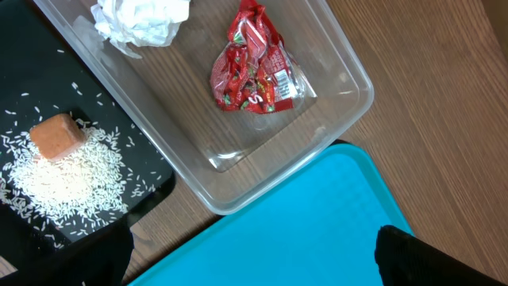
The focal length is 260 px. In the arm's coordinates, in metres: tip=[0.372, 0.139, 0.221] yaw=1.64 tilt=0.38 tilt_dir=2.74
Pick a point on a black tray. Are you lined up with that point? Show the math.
Black tray: pixel (41, 71)
Where the gripper would land: (221, 150)
Error right in the image ~ -0.190 m
Error up in the image ~ 0.089 m
Image right, in the arm's axes = (cos(yaw), sin(yaw)) = (cos(1.64), sin(1.64)) = (-0.069, 0.998)
Image up, in the arm's axes = (-sin(yaw), cos(yaw)) = (-0.998, -0.069)
Move = error right * image right + error up * image up = -0.190 * (-0.069, 0.998) + 0.089 * (-0.998, -0.069) = (-0.076, -0.196) m
Target = tip + move = (0.372, 0.139) + (-0.076, -0.196) = (0.296, -0.057) m
Distance to move = sqrt((-0.076)**2 + (-0.196)**2) = 0.210 m
Lined up (within 0.02 m)? 0.210 >= 0.02, so no
